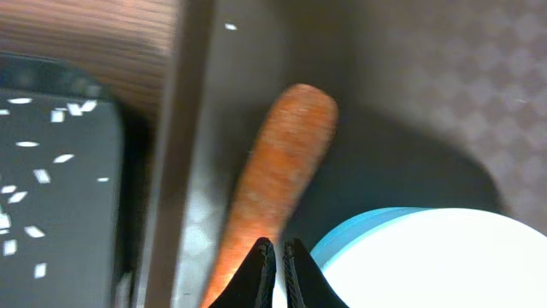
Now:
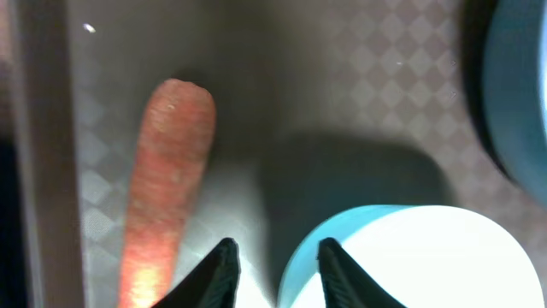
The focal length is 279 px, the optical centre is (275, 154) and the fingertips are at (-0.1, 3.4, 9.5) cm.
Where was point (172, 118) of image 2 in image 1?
[302, 120]
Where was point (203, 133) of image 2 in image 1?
[325, 139]
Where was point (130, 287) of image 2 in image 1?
[227, 272]
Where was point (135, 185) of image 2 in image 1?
[255, 177]
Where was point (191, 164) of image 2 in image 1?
[308, 167]
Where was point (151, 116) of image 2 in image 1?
[282, 116]
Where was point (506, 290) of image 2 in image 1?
out of view
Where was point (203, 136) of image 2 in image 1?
[324, 142]
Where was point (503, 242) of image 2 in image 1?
out of view
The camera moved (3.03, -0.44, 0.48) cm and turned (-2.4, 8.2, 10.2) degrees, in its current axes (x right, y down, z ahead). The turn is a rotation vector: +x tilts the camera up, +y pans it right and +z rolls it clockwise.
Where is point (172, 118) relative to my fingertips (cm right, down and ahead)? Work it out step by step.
Match in image 1: (302, 120)
Lens distortion: small
Corrected for the turn = (302, 120) rotated by (2.4, -8.2, -10.2) degrees = (255, 107)
Parallax in x = 255 - 172 = 83 px
Pixels from centre = 255 - 275 = -20 px
Depth = (focal length × move right - pixels from centre × move ahead) / parallax = (279 × 3.03 - (-20) × 0.48) / 83 = (845.37 - (-9.6)) / 83 = 854.97 / 83 = 10.3 cm
Right of the camera = (x - centre x) × depth / focal length = (172 - 275) × 10.3 / 279 = -3.8 cm
Down from the camera = (y - centre y) × depth / focal length = (118 - 154) × 10.3 / 279 = -1.3 cm
Offset = (right, down, depth) - fingertips = (-3.8, -1.3, 10.3) - (-0.1, 3.4, 9.5) = (-3.7, -4.7, 0.8) cm
Between the fingers? no
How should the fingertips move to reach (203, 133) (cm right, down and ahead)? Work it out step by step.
Match in image 1: (325, 139)
Lens distortion: small
Corrected for the turn = (325, 139) rotated by (2.4, -8.2, -10.2) degrees = (280, 123)
Parallax in x = 280 - 203 = 77 px
Pixels from centre = 280 - 275 = 5 px
Depth = (focal length × move right - pixels from centre × move ahead) / parallax = (279 × 3.03 - 5 × 0.48) / 77 = (845.37 - 2.4) / 77 = 842.97 / 77 = 10.9 cm
Right of the camera = (x - centre x) × depth / focal length = (203 - 275) × 10.9 / 279 = -2.8 cm
Down from the camera = (y - centre y) × depth / focal length = (133 - 154) × 10.9 / 279 = -0.8 cm
Offset = (right, down, depth) - fingertips = (-2.8, -0.8, 10.9) - (-0.1, 3.4, 9.5) = (-2.7, -4.2, 1.4) cm
Between the fingers? no
